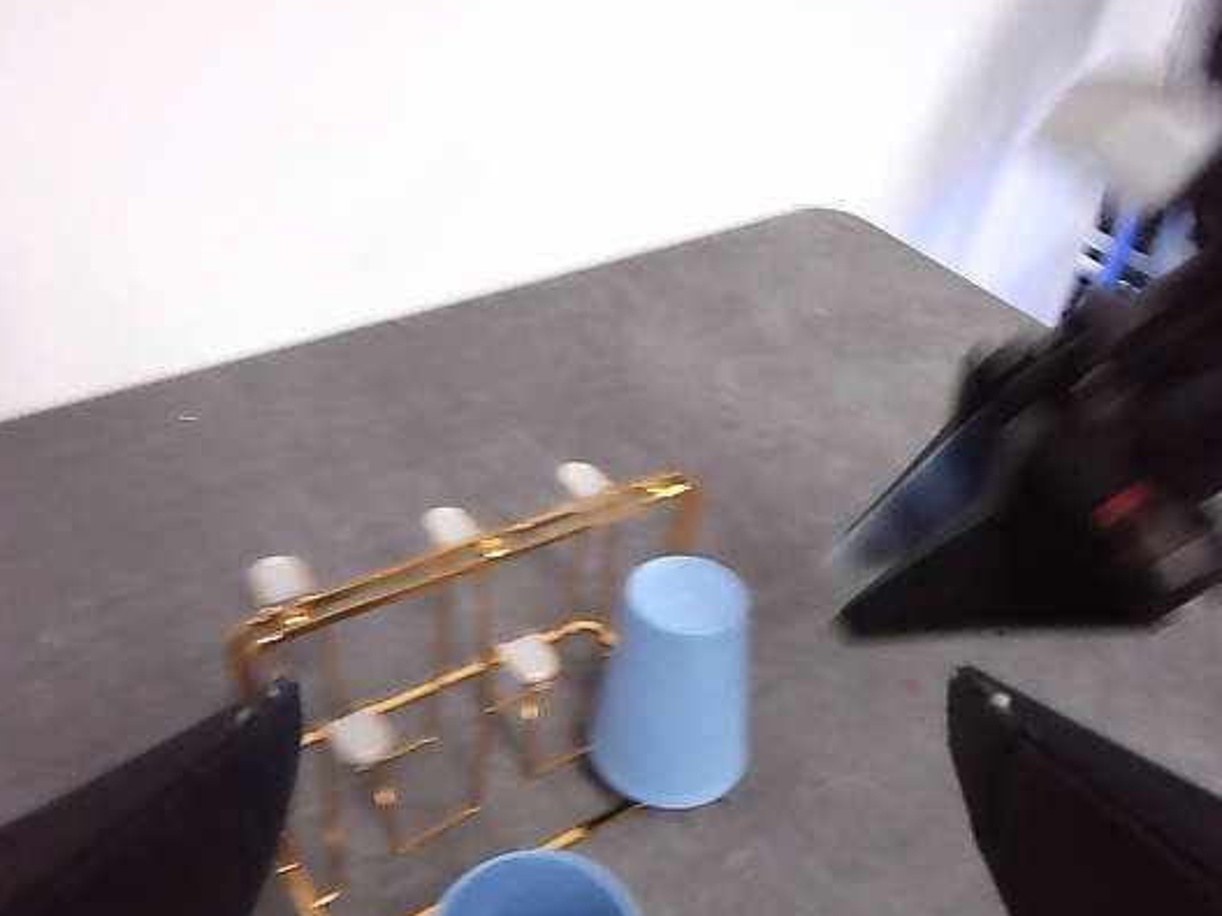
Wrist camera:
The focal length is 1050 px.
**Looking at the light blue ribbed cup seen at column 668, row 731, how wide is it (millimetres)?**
69

